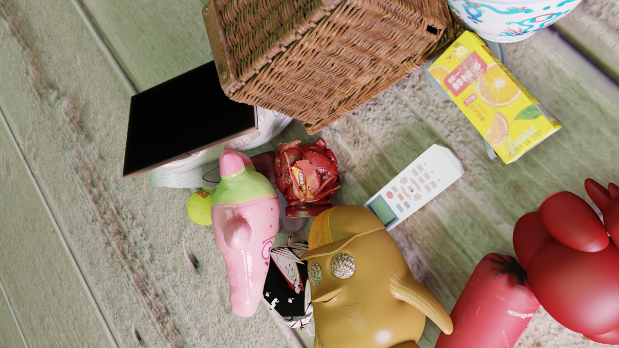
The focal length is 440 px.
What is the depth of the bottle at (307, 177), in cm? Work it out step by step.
Edge pixels: (299, 140), (299, 217)
True size ≈ 11.0 cm
Size in the image = 217 - 140 = 77 px
Depth = focal length · true size / size in the image = 440 · 11.0 / 77 = 62.9 cm
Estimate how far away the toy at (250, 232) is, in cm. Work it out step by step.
Edge pixels: (247, 156), (238, 316)
True size ≈ 22.4 cm
Size in the image = √((247 - 238)² + (316 - 156)²) = 160 px
Depth = focal length · true size / size in the image = 440 · 22.4 / 160 = 61.6 cm
